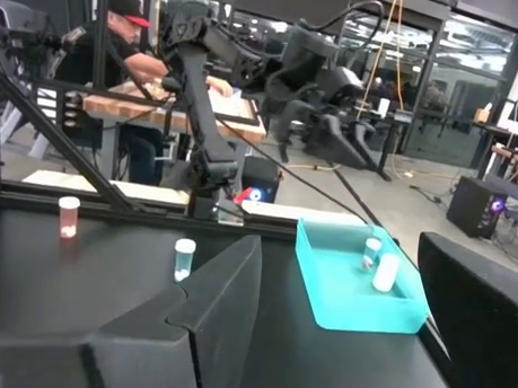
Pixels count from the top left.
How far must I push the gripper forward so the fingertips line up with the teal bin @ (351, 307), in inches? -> ~13.0 inches.
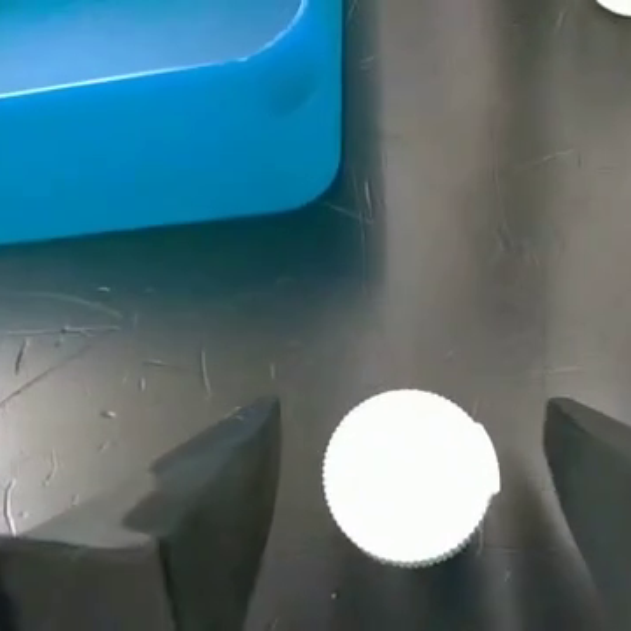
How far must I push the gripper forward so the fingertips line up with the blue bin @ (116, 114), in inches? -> ~2.0 inches.
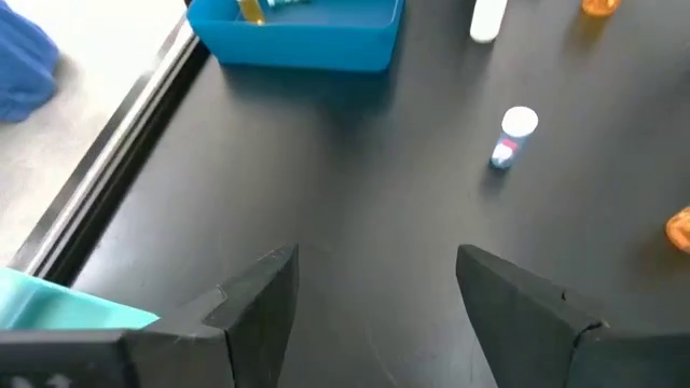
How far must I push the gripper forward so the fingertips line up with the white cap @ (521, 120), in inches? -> ~8.0 inches.
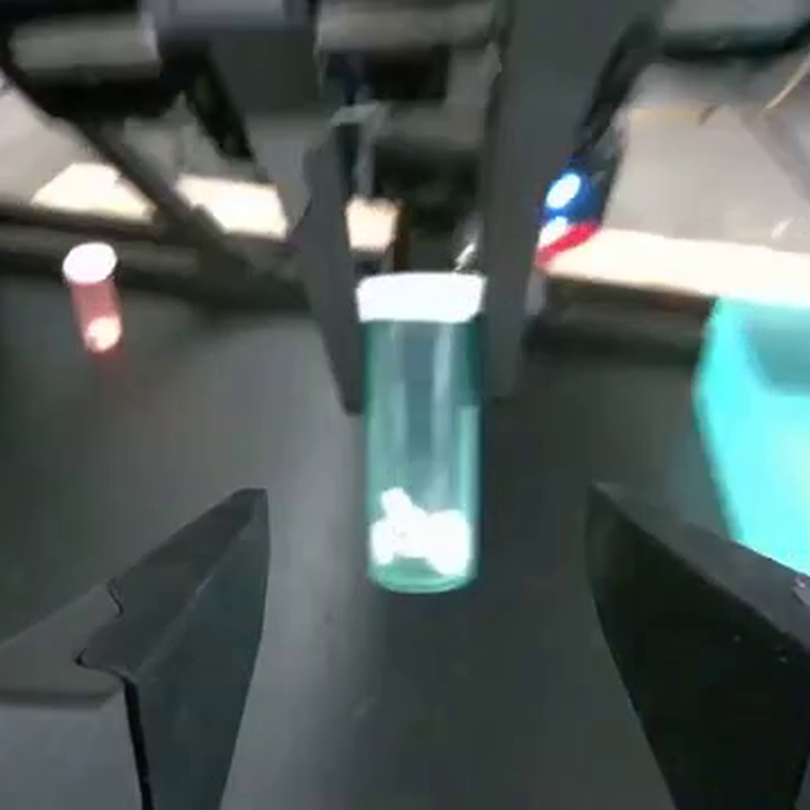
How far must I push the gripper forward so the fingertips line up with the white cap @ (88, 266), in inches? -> ~14.0 inches.
